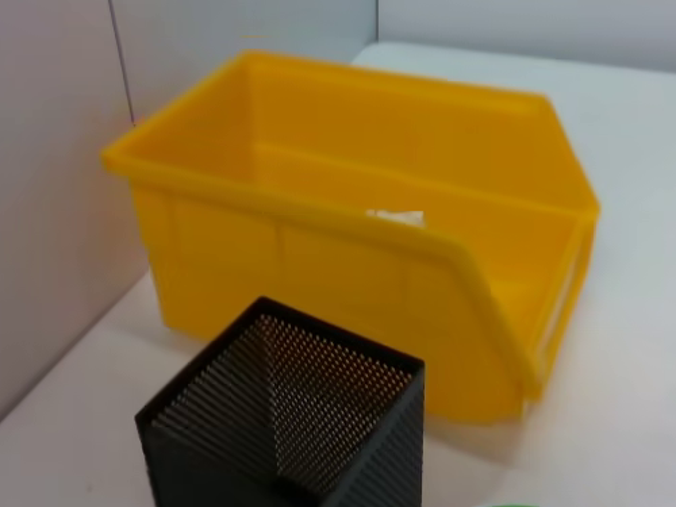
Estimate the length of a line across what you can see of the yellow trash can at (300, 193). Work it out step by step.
True span ≈ 25.2 cm
Endpoints: (125, 135), (581, 286)
Span in the image = √((581 − 125)² + (286 − 135)²) = 480 px
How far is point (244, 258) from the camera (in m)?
0.404
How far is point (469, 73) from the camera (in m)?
0.761
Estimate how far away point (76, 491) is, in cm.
38.6
